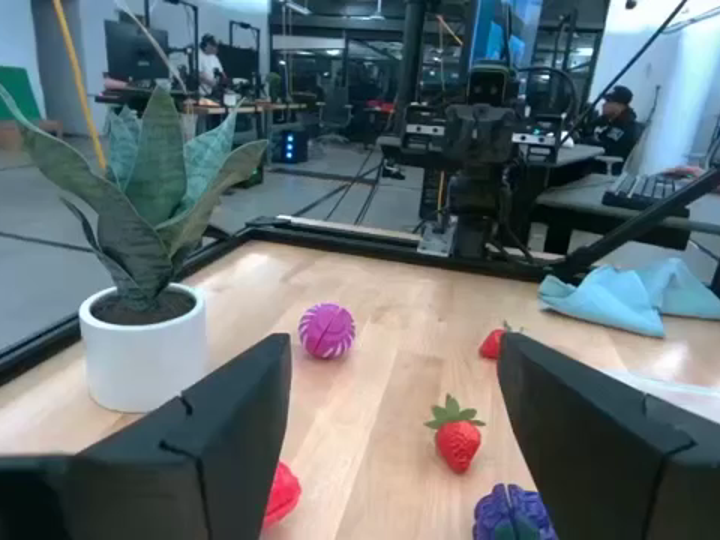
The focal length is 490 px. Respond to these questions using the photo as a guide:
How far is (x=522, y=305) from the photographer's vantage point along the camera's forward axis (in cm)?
64.2

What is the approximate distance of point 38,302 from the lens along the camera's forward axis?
7.681ft

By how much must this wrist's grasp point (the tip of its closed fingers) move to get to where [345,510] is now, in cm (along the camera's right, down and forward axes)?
(-1.8, 13.2, 19.5)

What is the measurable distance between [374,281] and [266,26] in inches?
193.19

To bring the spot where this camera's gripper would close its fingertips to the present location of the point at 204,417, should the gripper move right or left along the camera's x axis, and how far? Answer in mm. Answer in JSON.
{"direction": "left", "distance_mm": 30}

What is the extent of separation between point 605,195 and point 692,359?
581 mm

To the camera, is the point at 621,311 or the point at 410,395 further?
the point at 621,311

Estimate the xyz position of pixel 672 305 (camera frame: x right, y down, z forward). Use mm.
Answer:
(416, 47, 645)

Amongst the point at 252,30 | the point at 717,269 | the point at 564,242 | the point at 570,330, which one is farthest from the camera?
the point at 252,30

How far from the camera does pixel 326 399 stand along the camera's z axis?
414 millimetres

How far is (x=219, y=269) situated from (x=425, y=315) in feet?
0.961

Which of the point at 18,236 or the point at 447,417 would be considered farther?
the point at 18,236

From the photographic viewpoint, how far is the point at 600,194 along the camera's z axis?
110.2 centimetres

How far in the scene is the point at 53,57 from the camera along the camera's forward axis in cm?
501.9

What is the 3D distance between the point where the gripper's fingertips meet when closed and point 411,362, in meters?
0.382

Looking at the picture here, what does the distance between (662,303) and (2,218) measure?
4.166 m

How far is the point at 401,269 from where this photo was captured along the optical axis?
0.731m

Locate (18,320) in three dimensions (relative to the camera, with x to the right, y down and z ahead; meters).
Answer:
(-1.554, 0.229, 2.170)

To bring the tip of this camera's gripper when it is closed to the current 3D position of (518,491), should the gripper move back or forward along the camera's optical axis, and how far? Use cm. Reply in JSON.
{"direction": "forward", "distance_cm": 18.1}

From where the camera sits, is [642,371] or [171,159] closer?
[171,159]

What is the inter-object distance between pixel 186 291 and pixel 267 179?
183.60 inches

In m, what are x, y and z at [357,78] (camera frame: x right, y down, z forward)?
(-0.027, -1.960, 4.988)

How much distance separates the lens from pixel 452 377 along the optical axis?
1.523ft

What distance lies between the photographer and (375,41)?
15.903ft

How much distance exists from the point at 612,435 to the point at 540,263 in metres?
0.727

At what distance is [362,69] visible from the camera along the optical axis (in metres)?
4.953

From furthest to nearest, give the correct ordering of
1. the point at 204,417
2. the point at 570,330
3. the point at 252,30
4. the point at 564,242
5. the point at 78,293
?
1. the point at 252,30
2. the point at 78,293
3. the point at 564,242
4. the point at 570,330
5. the point at 204,417
